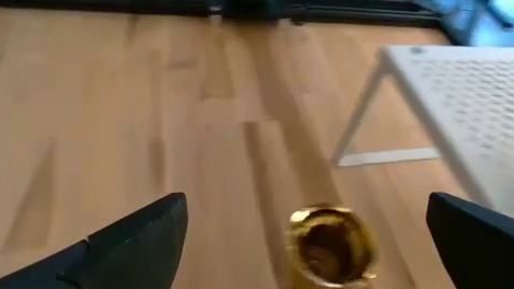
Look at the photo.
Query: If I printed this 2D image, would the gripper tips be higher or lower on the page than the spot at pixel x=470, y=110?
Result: In the 2D image, the gripper tips appear lower than the spot at pixel x=470, y=110.
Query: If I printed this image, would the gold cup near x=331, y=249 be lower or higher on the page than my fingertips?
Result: In the image, the gold cup near x=331, y=249 appears lower than the fingertips.
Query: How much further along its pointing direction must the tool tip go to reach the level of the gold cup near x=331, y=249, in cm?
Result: That'd be 2 centimetres.
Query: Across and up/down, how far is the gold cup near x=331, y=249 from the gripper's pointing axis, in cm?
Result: Move the gripper 1 centimetre to the right and 3 centimetres down.
